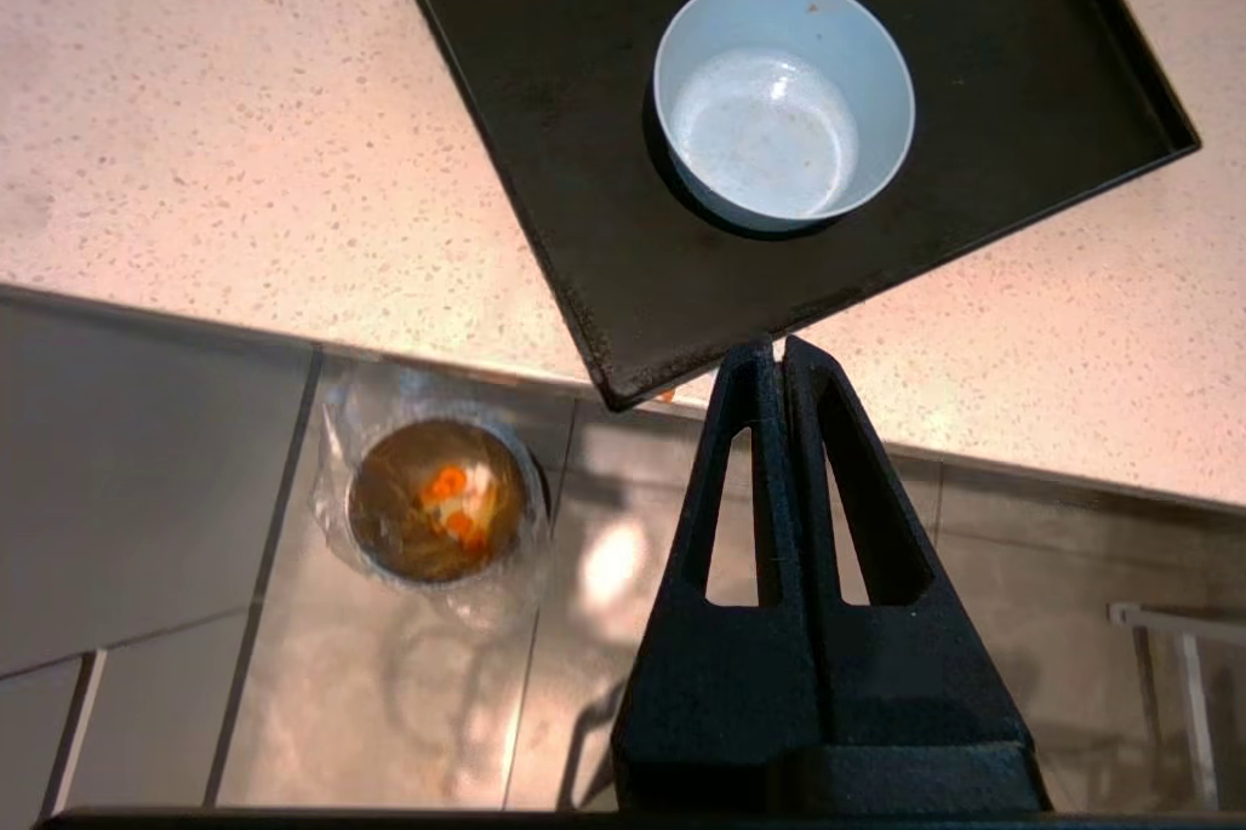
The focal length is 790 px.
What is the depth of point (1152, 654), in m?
1.27
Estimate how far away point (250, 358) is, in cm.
81.3
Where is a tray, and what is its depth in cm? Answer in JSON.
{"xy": [1024, 103], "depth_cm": 42.1}
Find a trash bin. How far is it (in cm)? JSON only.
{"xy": [439, 503], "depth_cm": 89.0}
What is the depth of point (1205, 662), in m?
1.24
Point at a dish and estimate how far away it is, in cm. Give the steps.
Pixel: (783, 98)
Edge pixels: (663, 137), (902, 57)
Apparent size = sqrt((902 - 663)^2 + (137 - 57)^2) = 252 px
Real size: about 11.6 cm
Distance = focal length * real size / apparent size = 790 * 11.6 / 252 = 36.4 cm
